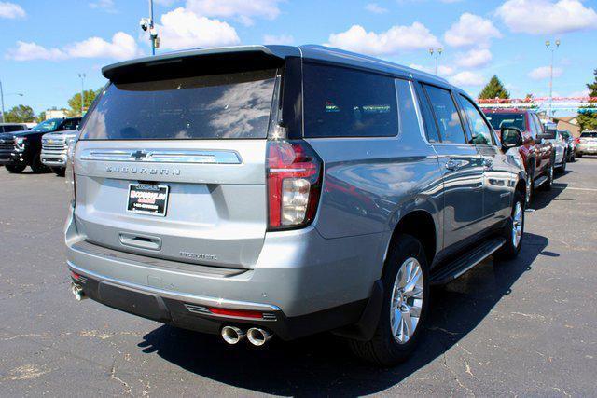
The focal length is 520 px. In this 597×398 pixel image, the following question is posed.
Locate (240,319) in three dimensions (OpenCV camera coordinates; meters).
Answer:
(-0.29, 0.60, 2.61)

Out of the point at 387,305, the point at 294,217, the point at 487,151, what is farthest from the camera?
the point at 487,151

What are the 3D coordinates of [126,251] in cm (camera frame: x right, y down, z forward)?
(-100, 30, 302)

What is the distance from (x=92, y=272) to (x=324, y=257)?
4.68 ft

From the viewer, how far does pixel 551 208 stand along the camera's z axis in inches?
409

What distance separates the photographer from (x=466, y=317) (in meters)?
4.32

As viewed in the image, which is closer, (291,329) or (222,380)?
(291,329)

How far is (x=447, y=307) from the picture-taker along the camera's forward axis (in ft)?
15.0

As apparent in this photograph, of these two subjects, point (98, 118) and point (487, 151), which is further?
point (487, 151)

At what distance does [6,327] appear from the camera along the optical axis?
13.3 ft

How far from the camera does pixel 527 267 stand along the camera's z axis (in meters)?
5.91

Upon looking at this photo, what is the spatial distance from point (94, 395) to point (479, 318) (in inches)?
117

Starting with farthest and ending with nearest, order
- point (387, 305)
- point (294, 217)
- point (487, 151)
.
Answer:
point (487, 151) → point (387, 305) → point (294, 217)

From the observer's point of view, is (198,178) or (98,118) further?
(98,118)

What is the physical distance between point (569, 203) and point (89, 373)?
10.5m

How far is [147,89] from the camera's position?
10.5 ft

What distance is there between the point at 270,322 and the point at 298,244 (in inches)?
16.8

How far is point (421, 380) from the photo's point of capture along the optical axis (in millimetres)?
3230

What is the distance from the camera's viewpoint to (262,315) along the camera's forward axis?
8.51ft

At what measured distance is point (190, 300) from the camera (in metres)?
2.66

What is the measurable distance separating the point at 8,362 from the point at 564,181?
636 inches

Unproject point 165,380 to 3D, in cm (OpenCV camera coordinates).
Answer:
(-82, 113, 324)

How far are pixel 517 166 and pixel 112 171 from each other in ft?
15.3
